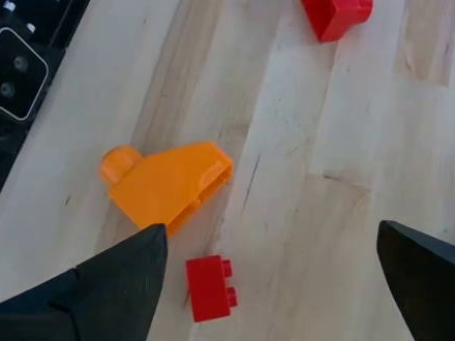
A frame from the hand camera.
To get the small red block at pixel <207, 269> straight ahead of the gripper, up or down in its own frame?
down
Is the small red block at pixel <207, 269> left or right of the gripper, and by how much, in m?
0.032 to the left
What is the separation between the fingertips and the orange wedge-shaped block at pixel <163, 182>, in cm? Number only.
10.0
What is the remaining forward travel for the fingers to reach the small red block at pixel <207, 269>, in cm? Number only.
5.6
